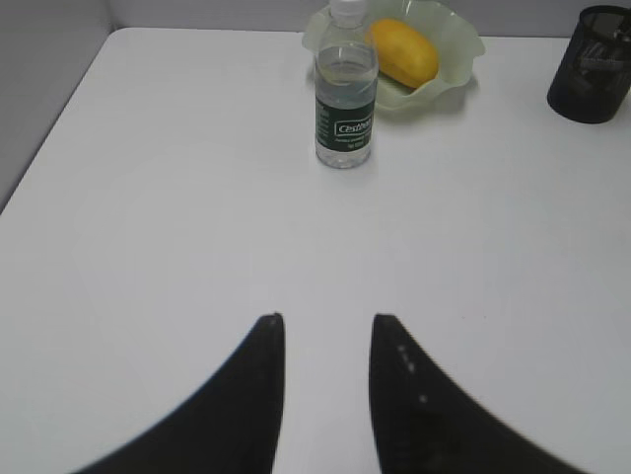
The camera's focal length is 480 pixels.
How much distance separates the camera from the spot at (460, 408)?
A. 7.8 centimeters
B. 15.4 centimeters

A. 7.8 centimeters

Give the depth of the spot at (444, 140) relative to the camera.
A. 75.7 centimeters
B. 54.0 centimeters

B. 54.0 centimeters

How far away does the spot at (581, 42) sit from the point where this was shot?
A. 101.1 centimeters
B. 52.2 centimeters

B. 52.2 centimeters

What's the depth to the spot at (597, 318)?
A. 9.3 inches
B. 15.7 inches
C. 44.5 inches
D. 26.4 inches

B. 15.7 inches

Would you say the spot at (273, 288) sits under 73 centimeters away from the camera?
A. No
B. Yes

B. Yes

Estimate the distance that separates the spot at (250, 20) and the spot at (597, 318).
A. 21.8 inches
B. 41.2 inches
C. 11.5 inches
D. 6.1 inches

A. 21.8 inches

